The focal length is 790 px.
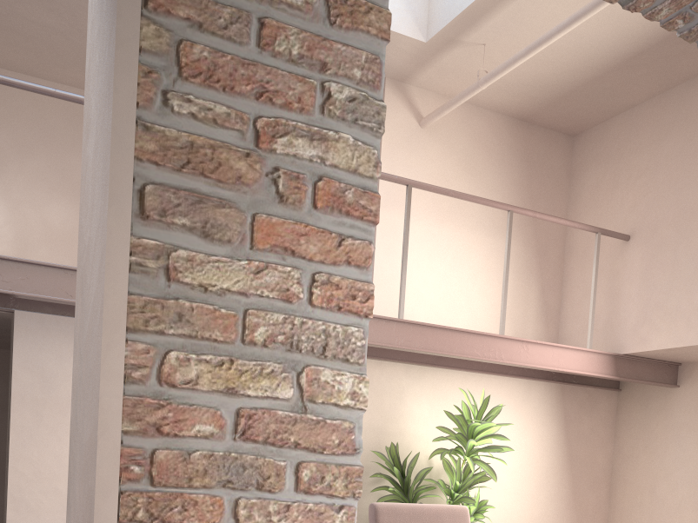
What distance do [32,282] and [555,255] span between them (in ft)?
14.9

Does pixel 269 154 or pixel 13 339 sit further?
pixel 13 339

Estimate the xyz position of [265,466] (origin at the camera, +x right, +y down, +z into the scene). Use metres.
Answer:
(-0.14, 0.33, 1.28)

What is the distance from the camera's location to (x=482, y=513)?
578 centimetres

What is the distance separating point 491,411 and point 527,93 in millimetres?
2673

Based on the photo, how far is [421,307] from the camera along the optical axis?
6.69 meters

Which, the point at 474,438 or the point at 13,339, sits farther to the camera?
the point at 474,438

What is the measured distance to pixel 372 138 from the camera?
4.87 ft

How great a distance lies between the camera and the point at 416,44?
6.41m

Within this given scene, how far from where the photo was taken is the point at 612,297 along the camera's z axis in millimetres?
6736

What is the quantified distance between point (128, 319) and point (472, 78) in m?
5.92

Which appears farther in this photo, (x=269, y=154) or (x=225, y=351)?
(x=269, y=154)

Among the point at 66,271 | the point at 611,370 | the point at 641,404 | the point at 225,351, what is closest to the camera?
the point at 225,351

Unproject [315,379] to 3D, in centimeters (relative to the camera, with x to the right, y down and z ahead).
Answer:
(-6, 19, 134)

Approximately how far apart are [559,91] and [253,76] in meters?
5.88

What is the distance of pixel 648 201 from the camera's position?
6.62 meters

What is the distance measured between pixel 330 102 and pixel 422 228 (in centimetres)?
542

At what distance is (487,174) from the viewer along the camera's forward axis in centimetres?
720

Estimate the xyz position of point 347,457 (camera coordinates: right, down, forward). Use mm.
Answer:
(-5, 332, 1349)

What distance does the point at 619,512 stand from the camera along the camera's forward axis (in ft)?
22.8

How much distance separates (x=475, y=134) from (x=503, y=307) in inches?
70.2

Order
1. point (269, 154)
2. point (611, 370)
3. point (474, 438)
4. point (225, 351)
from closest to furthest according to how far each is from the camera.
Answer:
point (225, 351), point (269, 154), point (474, 438), point (611, 370)

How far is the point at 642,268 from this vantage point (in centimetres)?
650
